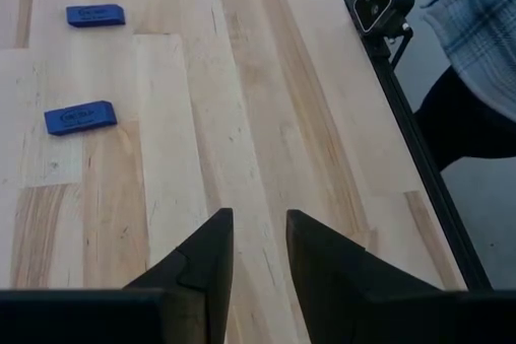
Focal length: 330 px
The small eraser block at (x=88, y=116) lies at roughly 0.250 meters from the camera.
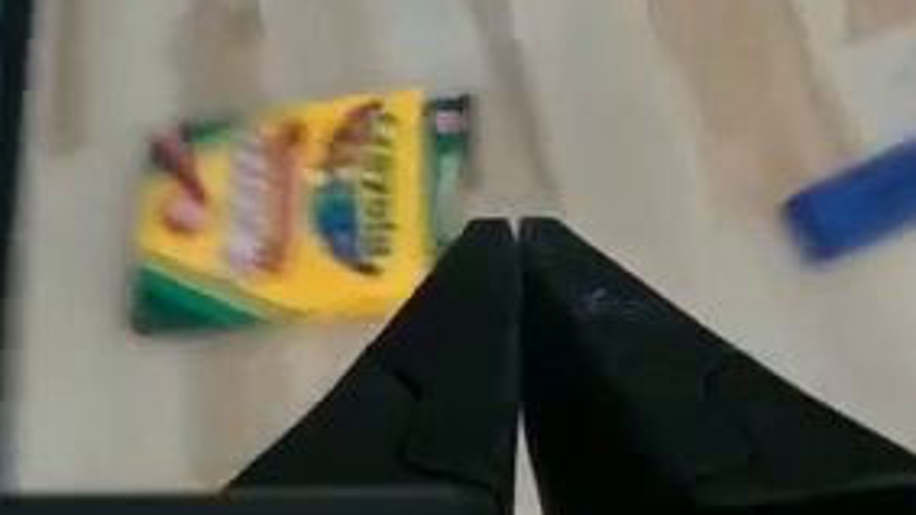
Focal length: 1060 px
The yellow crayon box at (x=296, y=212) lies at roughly 0.341 meters from the camera.
